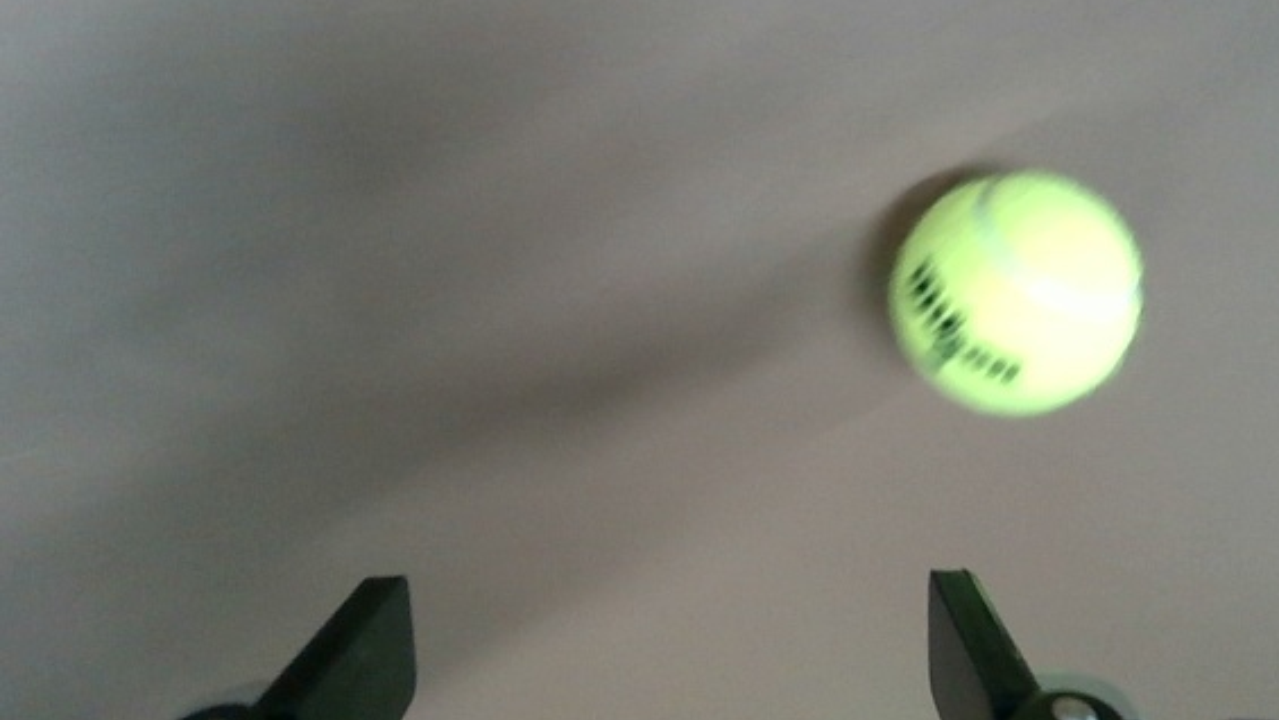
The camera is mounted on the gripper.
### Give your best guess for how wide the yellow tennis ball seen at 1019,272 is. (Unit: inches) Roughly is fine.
3

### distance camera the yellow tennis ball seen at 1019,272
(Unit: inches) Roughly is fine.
9

